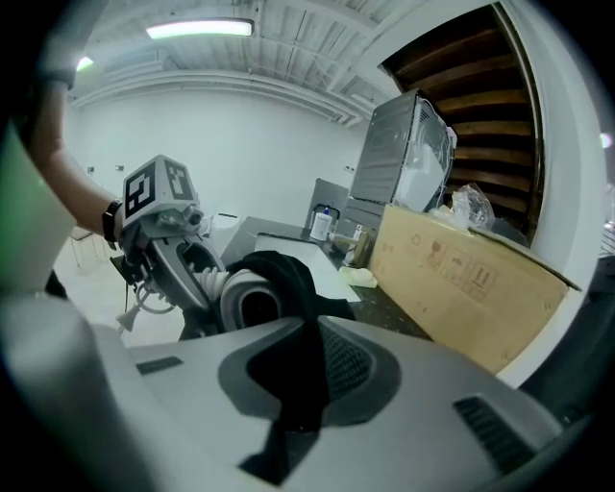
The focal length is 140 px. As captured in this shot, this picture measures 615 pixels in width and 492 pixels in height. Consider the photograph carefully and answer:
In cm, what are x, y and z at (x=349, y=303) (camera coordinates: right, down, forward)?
(9.3, 15.1, 34.9)

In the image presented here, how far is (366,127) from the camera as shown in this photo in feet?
7.47

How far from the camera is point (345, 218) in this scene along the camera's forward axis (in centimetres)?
119.3

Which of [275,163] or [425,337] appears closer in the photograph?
[425,337]

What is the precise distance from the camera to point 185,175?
14.8cm

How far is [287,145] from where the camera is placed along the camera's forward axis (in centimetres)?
206.5

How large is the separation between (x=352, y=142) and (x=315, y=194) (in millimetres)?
1281

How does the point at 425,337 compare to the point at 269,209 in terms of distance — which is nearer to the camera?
the point at 425,337

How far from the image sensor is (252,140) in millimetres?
1876

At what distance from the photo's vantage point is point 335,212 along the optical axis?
256.9cm

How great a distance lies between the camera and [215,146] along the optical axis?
173.0cm

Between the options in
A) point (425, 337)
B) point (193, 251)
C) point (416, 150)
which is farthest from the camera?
point (416, 150)

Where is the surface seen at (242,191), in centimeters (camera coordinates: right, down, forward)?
(-112.1, -83.7, 209.1)

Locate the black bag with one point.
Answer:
(287, 280)

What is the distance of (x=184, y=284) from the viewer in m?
0.11

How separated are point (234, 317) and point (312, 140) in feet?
9.00

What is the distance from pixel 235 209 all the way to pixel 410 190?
91.62 inches

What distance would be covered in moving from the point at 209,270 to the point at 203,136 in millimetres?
2740
